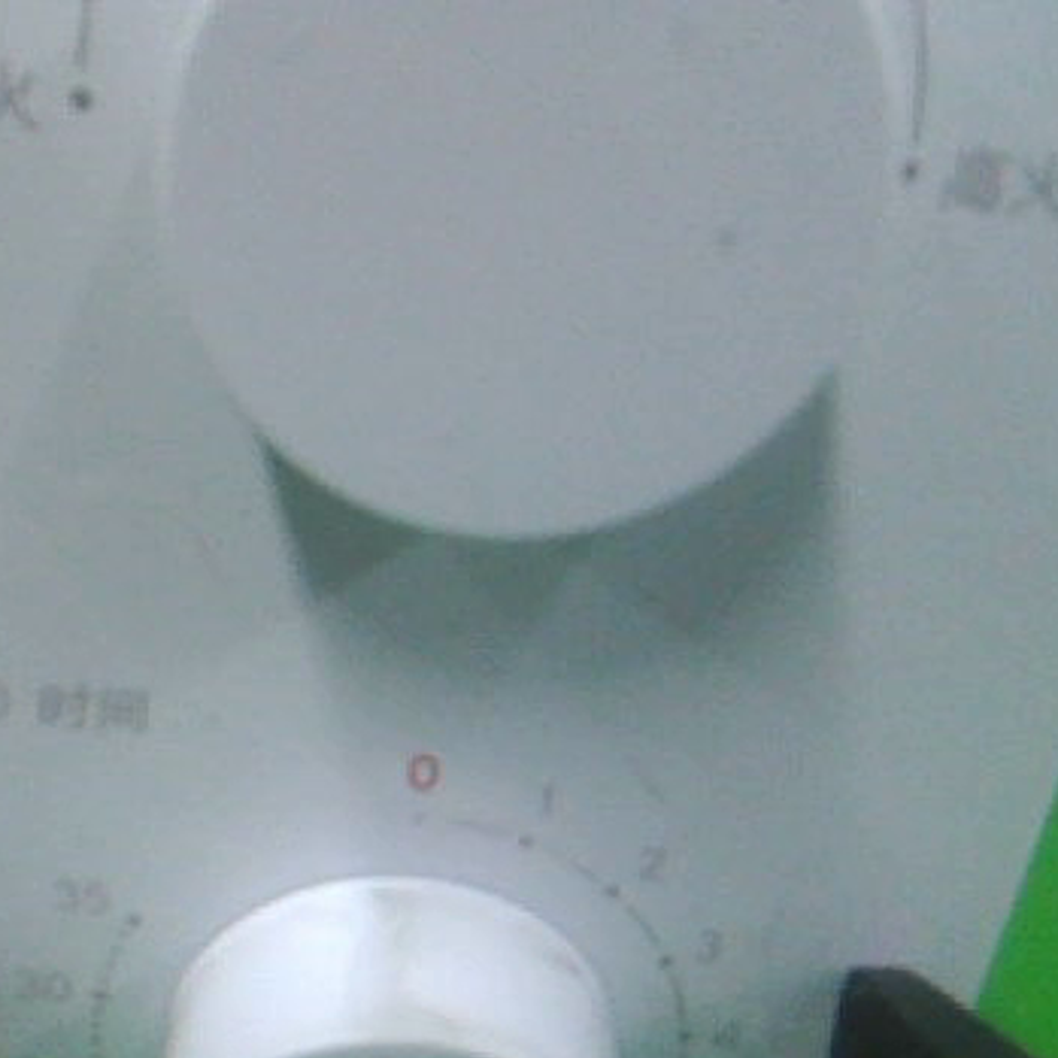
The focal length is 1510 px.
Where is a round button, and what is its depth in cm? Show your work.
Location: (513, 259)
Edge pixels: (174, 268), (862, 268)
Size in the image = 862 - 174 = 688 px
Physical size ≈ 3.5 cm
Depth = focal length * physical size / size in the image = 1510 * 3.5 / 688 = 7.7 cm
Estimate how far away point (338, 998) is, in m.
0.105
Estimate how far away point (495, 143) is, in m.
0.074
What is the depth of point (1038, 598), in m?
0.107
